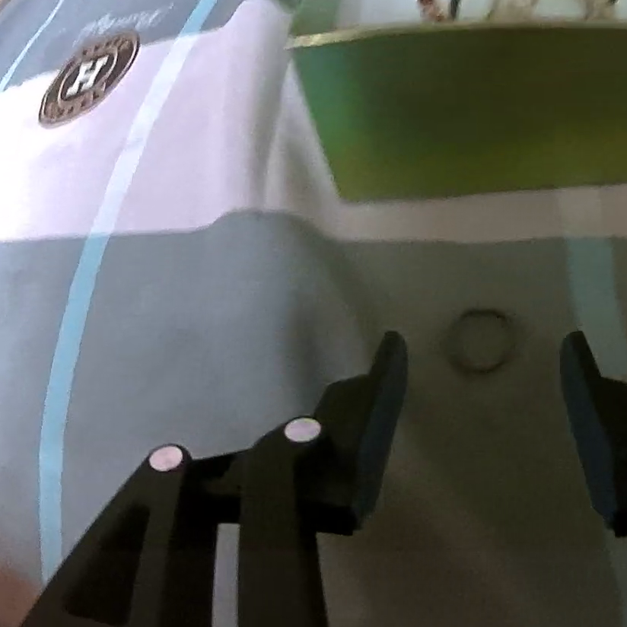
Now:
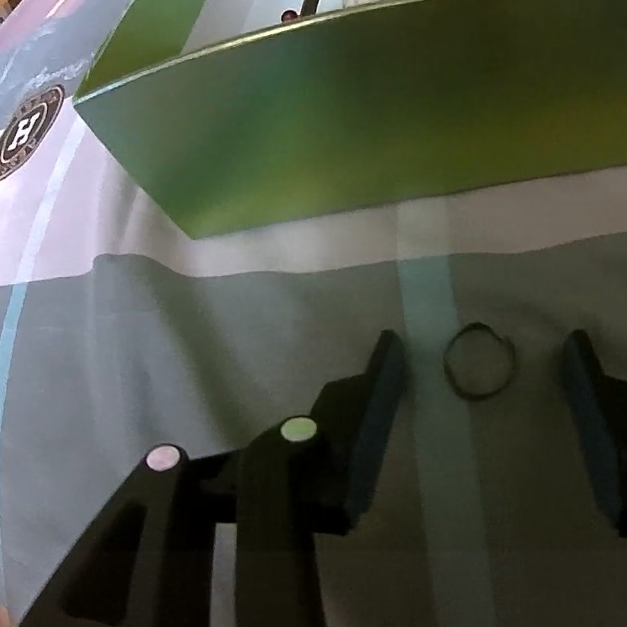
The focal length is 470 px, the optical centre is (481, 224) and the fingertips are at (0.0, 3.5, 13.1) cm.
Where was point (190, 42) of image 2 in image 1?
[344, 9]
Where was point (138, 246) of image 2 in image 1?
[282, 203]
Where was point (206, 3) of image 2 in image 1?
out of view
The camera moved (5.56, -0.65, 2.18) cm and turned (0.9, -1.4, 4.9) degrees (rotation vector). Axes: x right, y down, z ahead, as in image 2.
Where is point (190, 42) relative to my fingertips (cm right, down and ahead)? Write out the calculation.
Same point in image 1: (344, 9)
Lens distortion: too large to triangulate
Estimated depth: about 14.8 cm
Right of the camera: about -11.4 cm
Down from the camera: about -7.2 cm
From the fingertips = (right, down, depth) - fingertips = (-11.4, -7.2, 14.8) - (0.0, 3.5, 13.1) = (-11.4, -10.7, 1.7) cm
Would closing now pinch that exact spot? no
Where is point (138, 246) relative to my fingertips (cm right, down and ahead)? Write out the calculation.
Same point in image 1: (282, 203)
Lens distortion: too large to triangulate
Estimated depth: about 13.4 cm
Right of the camera: about -12.2 cm
Down from the camera: about 0.8 cm
From the fingertips = (right, down, depth) - fingertips = (-12.2, 0.8, 13.4) - (0.0, 3.5, 13.1) = (-12.2, -2.7, 0.3) cm
Would closing now pinch that exact spot? no
